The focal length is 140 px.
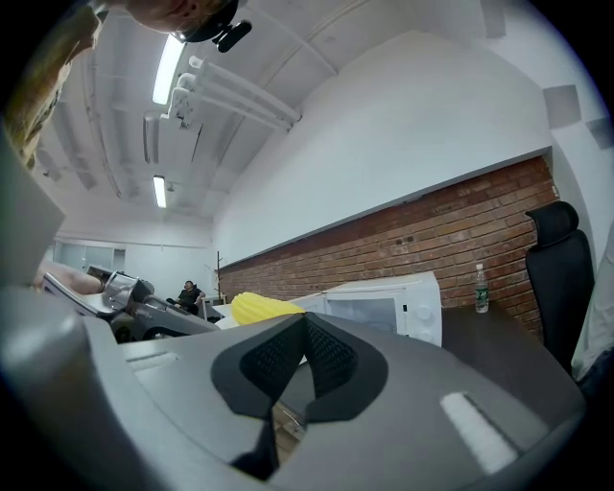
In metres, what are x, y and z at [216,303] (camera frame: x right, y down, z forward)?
(-2.303, 1.539, 3.138)

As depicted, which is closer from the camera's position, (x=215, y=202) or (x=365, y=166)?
(x=365, y=166)

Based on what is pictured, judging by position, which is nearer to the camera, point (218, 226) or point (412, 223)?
point (412, 223)

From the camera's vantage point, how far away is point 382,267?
0.88 m

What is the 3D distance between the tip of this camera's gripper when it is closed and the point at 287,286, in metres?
1.51

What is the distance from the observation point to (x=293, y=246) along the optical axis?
59.22 inches

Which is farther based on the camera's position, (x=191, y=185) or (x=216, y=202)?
(x=216, y=202)

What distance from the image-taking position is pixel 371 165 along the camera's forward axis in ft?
2.72

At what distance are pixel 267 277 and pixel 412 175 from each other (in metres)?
1.81

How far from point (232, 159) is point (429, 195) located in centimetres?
275.5

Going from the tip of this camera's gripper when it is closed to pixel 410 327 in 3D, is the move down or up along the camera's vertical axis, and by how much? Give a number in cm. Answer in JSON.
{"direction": "down", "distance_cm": 20.8}

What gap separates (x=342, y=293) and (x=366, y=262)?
1.653 ft

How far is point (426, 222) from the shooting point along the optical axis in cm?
70.7

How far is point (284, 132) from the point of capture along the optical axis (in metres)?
1.53

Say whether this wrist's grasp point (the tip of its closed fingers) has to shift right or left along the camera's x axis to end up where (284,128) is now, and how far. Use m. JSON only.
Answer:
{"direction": "left", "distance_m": 0.280}

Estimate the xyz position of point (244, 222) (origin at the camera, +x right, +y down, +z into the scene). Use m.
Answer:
(-1.006, -0.321, 2.165)

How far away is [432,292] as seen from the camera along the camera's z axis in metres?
0.31

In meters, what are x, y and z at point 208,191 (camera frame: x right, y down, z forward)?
(-2.272, -1.168, 2.845)

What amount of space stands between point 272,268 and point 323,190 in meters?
1.12

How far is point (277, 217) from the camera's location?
151.3cm

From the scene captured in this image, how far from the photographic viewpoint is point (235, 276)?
2680 millimetres

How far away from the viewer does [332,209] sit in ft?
3.39

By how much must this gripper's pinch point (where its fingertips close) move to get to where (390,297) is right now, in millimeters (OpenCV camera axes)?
(275, 127, 310)

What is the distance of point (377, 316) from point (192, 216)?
4996 millimetres

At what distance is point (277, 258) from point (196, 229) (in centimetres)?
359.3

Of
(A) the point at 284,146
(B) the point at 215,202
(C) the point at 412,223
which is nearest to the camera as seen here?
(C) the point at 412,223

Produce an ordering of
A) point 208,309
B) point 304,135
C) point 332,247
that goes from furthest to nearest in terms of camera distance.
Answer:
point 208,309
point 304,135
point 332,247
